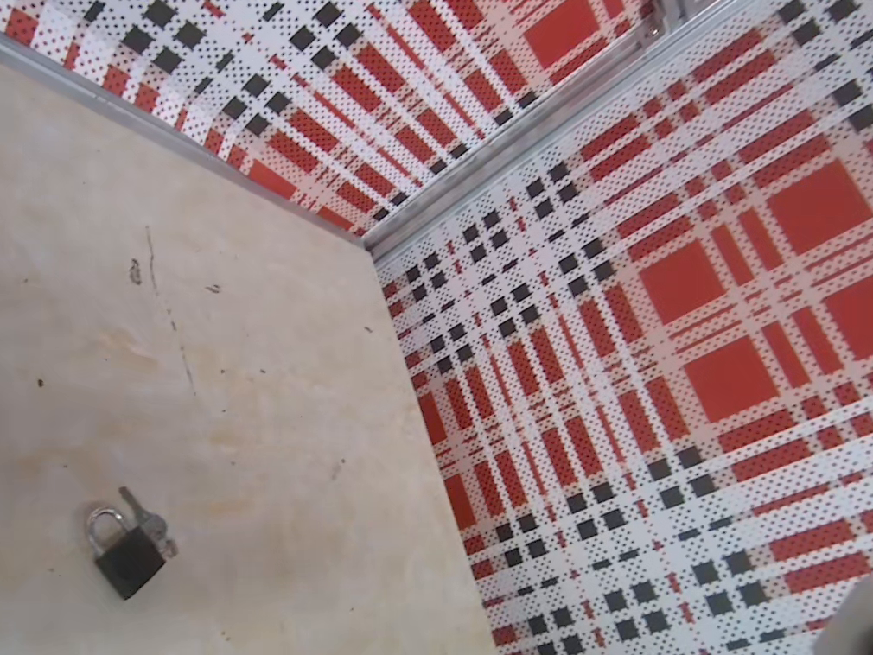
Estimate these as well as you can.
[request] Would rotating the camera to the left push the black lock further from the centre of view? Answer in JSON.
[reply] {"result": "no"}
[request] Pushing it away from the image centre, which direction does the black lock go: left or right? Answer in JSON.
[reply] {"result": "left"}
